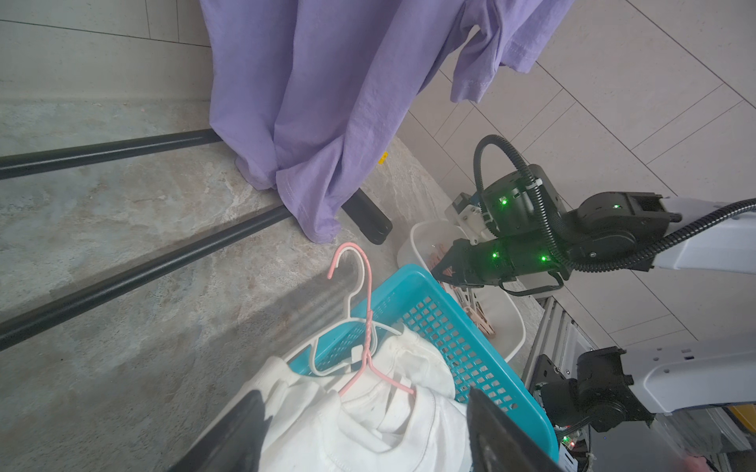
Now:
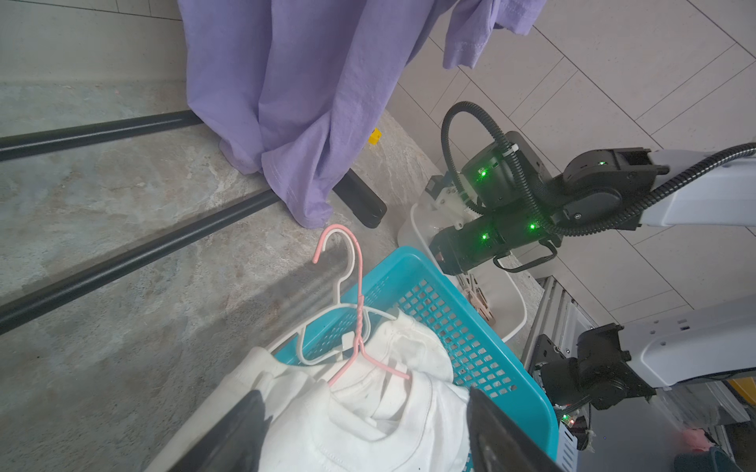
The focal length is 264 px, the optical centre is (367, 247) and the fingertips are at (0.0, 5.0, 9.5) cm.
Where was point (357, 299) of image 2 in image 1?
[366, 314]
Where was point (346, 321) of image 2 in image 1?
[354, 335]
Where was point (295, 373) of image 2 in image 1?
[307, 383]
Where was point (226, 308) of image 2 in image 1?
[238, 318]
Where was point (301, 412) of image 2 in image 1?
[314, 420]
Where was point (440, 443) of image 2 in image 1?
[442, 458]
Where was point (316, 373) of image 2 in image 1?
[326, 384]
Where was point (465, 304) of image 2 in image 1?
[468, 322]
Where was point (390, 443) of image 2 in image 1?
[395, 456]
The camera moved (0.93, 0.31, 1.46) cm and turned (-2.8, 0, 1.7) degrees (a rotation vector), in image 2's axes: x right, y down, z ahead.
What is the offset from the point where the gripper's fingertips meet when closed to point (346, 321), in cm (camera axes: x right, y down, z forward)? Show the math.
In image 1: (354, 335)
Lens distortion: small, but non-square pixels can throw off triangulation
Estimated depth: about 26.1 cm
Right of the camera: about -2.0 cm
Down from the camera: about 6.9 cm
From the fingertips = (right, down, depth) - fingertips = (-2.0, 6.9, 26.1) - (0.0, 5.0, 9.5) = (-2.0, 1.9, 16.6) cm
If I closed now, would that point be between the fingertips? no
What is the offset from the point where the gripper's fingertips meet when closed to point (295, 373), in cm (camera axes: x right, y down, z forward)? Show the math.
In image 1: (307, 383)
Lens distortion: small
Corrected for the turn = (307, 383) rotated by (2.8, 0, -1.7) degrees = (312, 369)
Shift in x = 312 - 295 = 17 px
Pixels from centre = 312 - 367 = -55 px
Depth = (focal length * move right - pixels from centre * move ahead) / shift = (264 * 0.93 - (-55) * 1.46) / 17 = (245.52 - (-80.3)) / 17 = 325.82 / 17 = 19.2 cm
Right of the camera: about -5.2 cm
Down from the camera: about 8.6 cm
From the fingertips = (right, down, depth) - fingertips = (-5.2, 8.6, 19.2) - (0.0, 5.0, 9.5) = (-5.2, 3.6, 9.7) cm
If I closed now, would that point be between the fingertips? no
